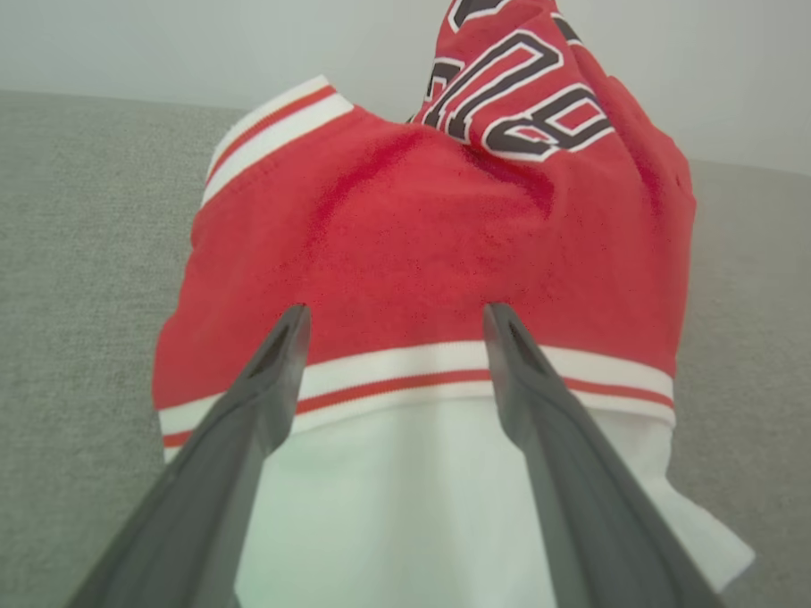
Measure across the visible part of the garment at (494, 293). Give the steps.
Physical size ≈ 18.5 cm
Edges: (156, 349), (688, 262)
Size in pixels = √((688 - 156)² + (349 - 262)²) = 539 px
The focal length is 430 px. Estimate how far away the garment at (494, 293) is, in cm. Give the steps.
Depth = focal length × physical size / size in pixels = 430 × 18.5 / 539 = 14.8 cm
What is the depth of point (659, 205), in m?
0.159
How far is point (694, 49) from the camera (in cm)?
46.2
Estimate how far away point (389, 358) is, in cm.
12.7
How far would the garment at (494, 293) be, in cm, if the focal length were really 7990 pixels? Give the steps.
Depth = focal length × physical size / size in pixels = 7990 × 18.5 / 539 = 274.2 cm
